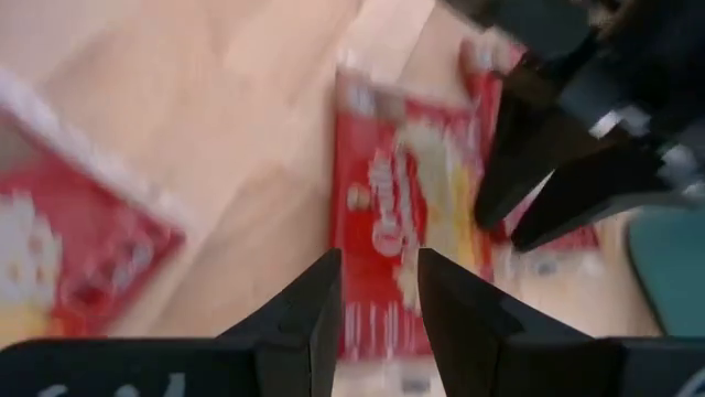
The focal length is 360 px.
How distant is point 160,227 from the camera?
0.479 feet

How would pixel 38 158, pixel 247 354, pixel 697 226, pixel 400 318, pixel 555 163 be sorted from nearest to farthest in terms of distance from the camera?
1. pixel 247 354
2. pixel 38 158
3. pixel 555 163
4. pixel 400 318
5. pixel 697 226

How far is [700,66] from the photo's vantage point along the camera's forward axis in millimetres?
121

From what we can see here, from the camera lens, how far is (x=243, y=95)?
0.186 meters

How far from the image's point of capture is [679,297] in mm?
269

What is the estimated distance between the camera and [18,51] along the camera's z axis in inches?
5.76

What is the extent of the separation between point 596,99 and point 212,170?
0.163 m

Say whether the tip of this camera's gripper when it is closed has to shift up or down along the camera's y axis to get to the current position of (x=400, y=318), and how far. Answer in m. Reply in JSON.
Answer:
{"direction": "down", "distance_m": 0.039}

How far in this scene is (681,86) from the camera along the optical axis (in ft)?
0.409

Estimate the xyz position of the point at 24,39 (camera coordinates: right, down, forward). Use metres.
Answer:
(-0.137, -0.068, 0.149)

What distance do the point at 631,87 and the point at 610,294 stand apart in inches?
8.40

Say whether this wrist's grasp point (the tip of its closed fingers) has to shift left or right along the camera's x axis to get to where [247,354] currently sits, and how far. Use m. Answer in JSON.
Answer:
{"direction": "left", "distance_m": 0.020}

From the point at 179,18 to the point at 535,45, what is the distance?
6.67 inches

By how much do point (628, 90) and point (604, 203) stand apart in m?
0.055

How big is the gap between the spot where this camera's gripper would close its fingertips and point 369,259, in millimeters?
68

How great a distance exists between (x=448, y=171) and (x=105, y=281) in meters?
0.175

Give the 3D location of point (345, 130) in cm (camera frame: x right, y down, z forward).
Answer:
(-0.3, -3.7, 19.0)

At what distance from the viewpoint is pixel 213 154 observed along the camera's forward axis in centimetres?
17.1

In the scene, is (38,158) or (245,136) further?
(245,136)

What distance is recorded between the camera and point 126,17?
0.170m

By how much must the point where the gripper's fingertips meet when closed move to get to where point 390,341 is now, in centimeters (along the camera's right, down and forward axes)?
(0.9, 4.9, 6.1)

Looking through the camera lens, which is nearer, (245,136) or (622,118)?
(622,118)

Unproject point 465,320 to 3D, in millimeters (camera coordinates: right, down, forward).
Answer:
(24, 25, 73)

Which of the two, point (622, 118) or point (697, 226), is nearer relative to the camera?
point (622, 118)

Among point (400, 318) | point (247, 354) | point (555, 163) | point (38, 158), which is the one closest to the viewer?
point (247, 354)

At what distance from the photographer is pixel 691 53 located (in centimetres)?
11.9

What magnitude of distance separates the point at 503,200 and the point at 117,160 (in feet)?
0.565
